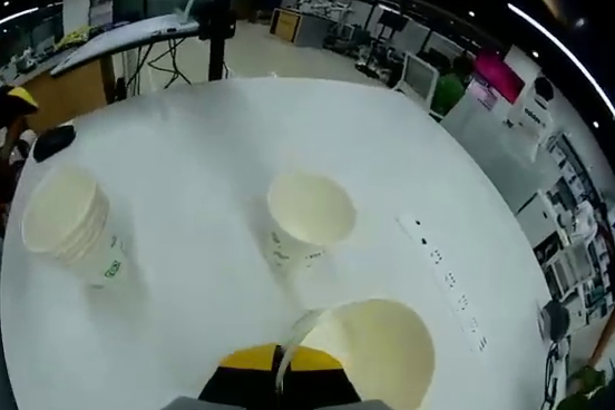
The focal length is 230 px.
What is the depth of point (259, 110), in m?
0.397
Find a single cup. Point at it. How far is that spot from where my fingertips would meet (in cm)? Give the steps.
Where the fingertips would meet: at (300, 320), depth ~ 12.8 cm
Single cup: at (306, 216), depth ~ 17.5 cm
Ahead = object depth - fingertip depth = 17.5 - 12.8 = 4.7 cm
Right of the fingertips ~ 0.9 cm
Down from the fingertips ~ -6.2 cm
Total distance = sqrt(ahead**2 + right**2 + down**2) = sqrt(4.7**2 + 0.9**2 + (-6.2)**2) = 7.8 cm
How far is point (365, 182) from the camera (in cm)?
34.5
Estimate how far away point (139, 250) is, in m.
0.210
